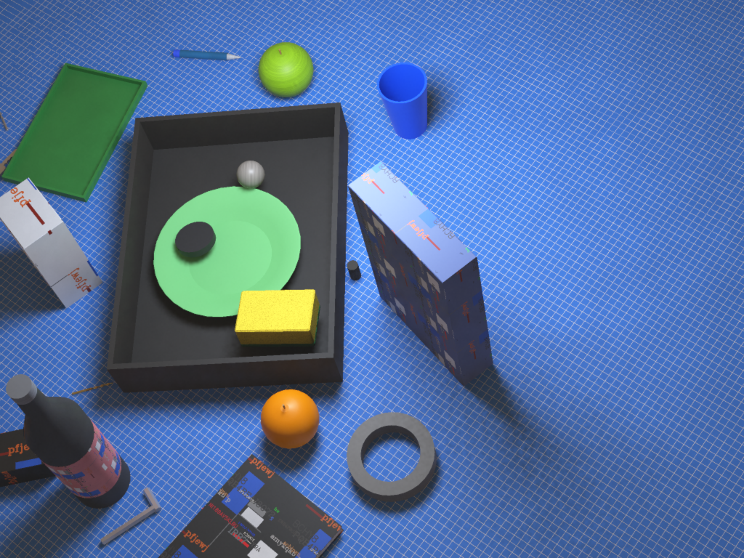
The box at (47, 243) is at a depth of six feet.
